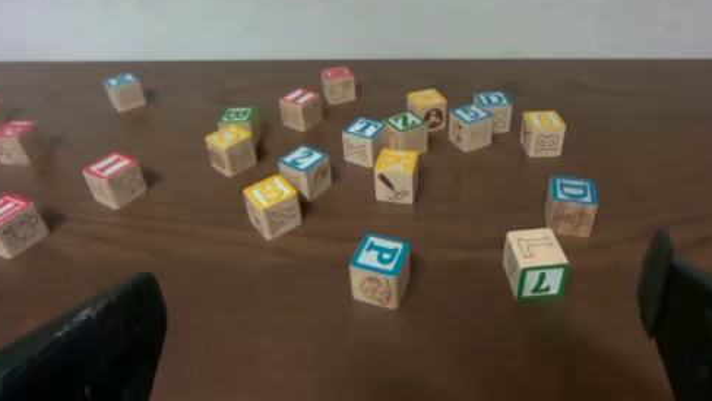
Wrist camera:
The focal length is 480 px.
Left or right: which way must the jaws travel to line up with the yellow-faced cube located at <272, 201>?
Left

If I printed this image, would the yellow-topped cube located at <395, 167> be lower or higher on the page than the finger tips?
Higher

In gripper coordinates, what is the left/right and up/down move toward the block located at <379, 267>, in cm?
Left 1.1 cm and down 11.7 cm

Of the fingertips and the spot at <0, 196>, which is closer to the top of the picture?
The spot at <0, 196>

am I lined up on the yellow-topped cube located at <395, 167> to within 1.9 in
No

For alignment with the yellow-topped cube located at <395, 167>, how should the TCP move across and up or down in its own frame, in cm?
Left 0.2 cm and down 10.4 cm

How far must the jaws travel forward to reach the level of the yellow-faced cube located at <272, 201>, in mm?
215 mm

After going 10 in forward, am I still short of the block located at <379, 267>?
No

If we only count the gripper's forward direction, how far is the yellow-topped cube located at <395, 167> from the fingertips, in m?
0.252 m

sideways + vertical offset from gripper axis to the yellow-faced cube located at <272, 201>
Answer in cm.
Left 8.9 cm and down 11.1 cm

